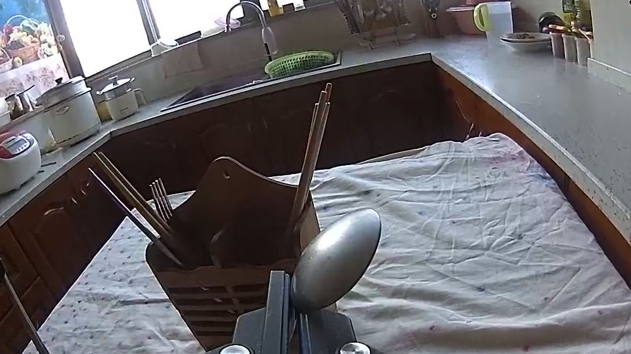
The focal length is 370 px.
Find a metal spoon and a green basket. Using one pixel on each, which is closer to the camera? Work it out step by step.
Metal spoon: at (337, 257), depth ~ 10.0 cm
Green basket: at (314, 59), depth ~ 135.2 cm
Comparison: 10.0 < 135.2
Answer: metal spoon
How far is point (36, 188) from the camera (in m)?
1.054
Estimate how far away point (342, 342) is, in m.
0.086
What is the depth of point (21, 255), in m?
0.965
